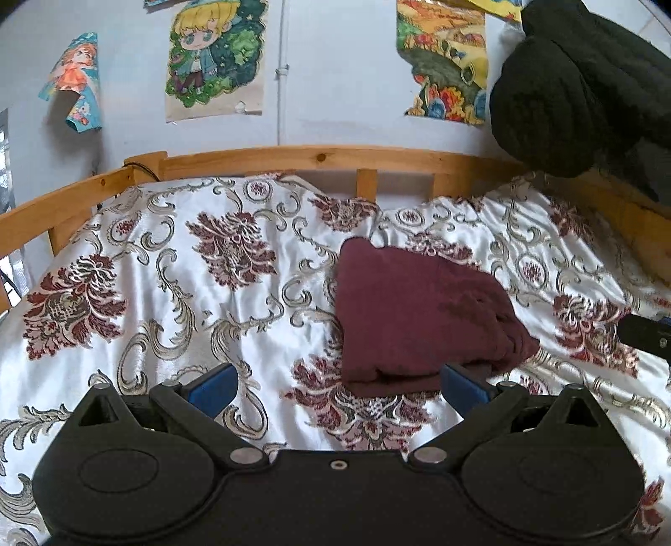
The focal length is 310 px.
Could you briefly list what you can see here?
Patterned bedding, folded maroon cloth, wooden rail, wall pictures, dark bundled fabric, black gripper
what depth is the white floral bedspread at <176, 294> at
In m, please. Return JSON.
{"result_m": 0.373}
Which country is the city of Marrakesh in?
Marrakesh is in Morocco.
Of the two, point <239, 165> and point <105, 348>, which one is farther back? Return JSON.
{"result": "point <239, 165>"}
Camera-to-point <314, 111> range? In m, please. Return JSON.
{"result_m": 0.677}
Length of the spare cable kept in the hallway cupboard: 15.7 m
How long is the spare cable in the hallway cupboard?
15.7 m
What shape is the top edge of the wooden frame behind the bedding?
It looks like a long rail that appears curved in the photo.
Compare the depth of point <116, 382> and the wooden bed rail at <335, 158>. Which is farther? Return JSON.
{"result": "wooden bed rail at <335, 158>"}
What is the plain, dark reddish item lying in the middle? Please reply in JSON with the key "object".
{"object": "folded cloth or garment"}
